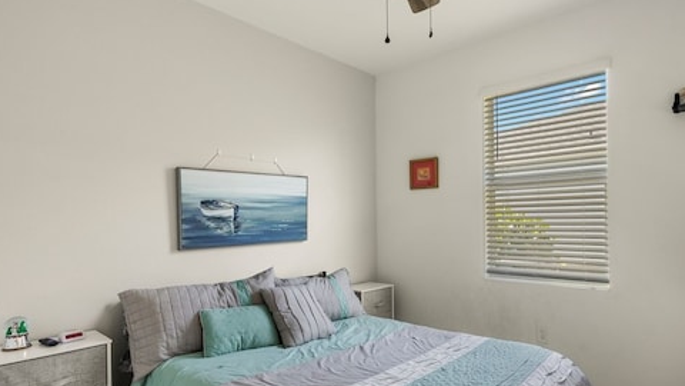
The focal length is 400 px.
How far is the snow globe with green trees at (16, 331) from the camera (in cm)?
195.6
